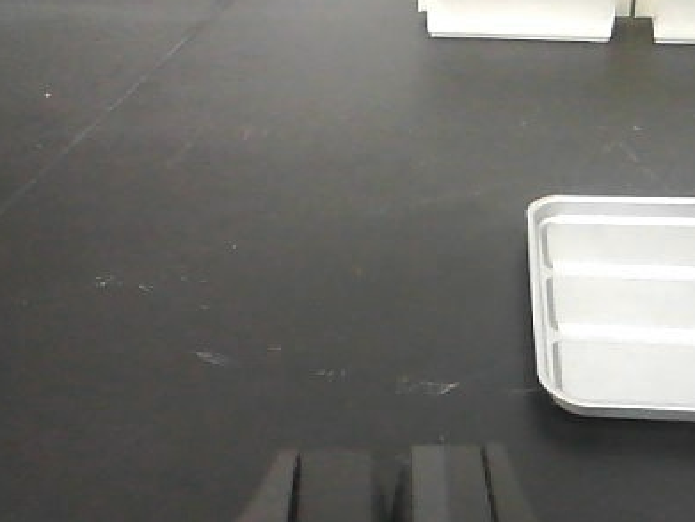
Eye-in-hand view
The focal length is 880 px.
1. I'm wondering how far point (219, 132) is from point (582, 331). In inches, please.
about 10.4 inches
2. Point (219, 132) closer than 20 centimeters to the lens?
no
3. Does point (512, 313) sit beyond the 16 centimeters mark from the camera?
yes
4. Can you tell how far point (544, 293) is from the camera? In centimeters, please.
about 35.9 centimeters
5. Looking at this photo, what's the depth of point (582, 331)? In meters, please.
about 0.342 meters
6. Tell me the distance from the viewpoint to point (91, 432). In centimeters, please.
about 31.7 centimeters
